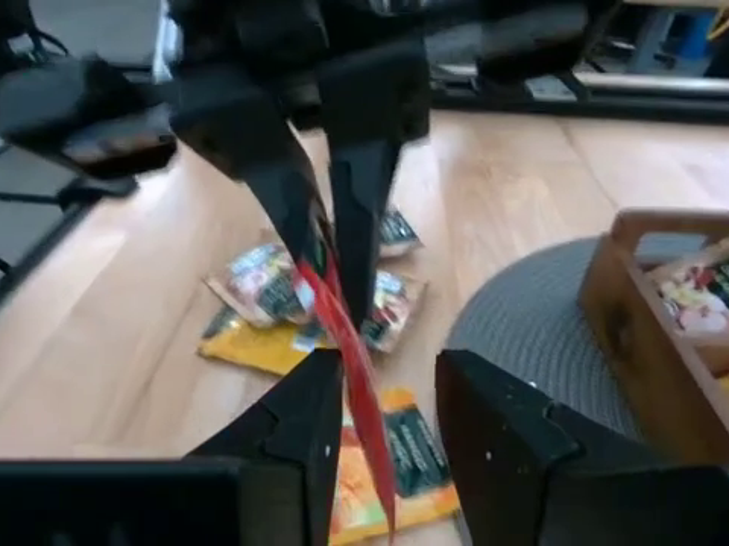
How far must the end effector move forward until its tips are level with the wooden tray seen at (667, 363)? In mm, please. about 94 mm
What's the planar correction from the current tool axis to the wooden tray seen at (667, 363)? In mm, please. right: 135 mm / down: 58 mm
